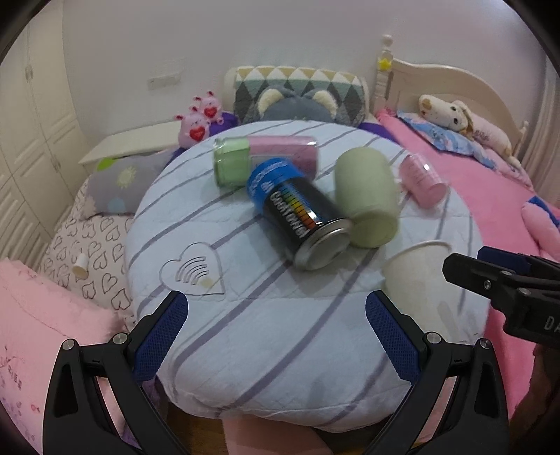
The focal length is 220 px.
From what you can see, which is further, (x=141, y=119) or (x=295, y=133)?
(x=141, y=119)

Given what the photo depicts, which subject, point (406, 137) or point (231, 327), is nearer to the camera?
point (231, 327)

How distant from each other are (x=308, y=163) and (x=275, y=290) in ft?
0.512

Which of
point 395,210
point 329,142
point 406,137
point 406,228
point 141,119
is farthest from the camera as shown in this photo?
point 141,119

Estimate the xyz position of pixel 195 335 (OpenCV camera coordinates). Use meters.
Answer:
(-0.065, 0.087, 0.154)

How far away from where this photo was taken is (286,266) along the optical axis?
203 millimetres

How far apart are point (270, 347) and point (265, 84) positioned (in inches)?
41.96

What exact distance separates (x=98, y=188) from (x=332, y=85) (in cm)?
128.1

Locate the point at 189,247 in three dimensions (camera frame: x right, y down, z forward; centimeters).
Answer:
(-8.9, 1.8, 21.4)

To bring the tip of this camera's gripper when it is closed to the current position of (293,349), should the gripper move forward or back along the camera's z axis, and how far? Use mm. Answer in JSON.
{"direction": "forward", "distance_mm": 19}

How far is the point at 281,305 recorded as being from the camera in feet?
0.576

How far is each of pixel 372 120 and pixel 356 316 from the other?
1073 mm

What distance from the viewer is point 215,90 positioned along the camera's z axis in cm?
104.1

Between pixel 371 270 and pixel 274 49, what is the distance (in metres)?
1.193

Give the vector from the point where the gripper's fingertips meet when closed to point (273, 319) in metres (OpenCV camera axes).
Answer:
(-0.001, 0.038, 0.036)

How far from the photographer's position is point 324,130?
43.4 centimetres

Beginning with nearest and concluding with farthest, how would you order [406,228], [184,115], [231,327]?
[231,327] → [406,228] → [184,115]

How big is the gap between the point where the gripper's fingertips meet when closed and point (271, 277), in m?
0.064

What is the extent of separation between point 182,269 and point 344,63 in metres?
1.252

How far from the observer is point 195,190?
0.918 ft

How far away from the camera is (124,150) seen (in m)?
0.958

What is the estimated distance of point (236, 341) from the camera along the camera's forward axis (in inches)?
6.03

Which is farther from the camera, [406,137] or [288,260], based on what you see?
[406,137]

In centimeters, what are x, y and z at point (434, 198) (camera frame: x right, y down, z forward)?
(23.1, -4.5, 25.0)

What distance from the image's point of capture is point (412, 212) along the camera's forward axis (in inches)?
10.15

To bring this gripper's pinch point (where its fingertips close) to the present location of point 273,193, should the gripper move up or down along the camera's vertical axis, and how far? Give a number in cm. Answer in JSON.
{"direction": "up", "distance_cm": 6.8}

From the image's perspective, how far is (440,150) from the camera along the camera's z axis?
753 millimetres
